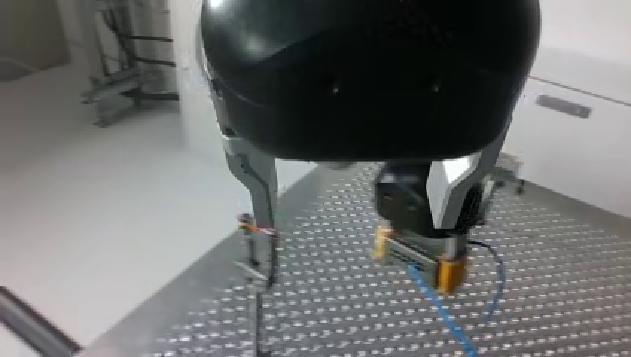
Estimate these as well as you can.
How far from the camera would you say the connector near (412,250) is?
A. 0.49 m
B. 1.04 m
C. 0.71 m
D. 0.33 m
D
How far from the camera would you say the spot at pixel (110,76) is?
A. 1.20 m
B. 2.04 m
C. 0.70 m
D. 3.47 m
B
How far from the camera would you say the spot at pixel (185,200) is?
A. 1.73 m
B. 3.34 m
A
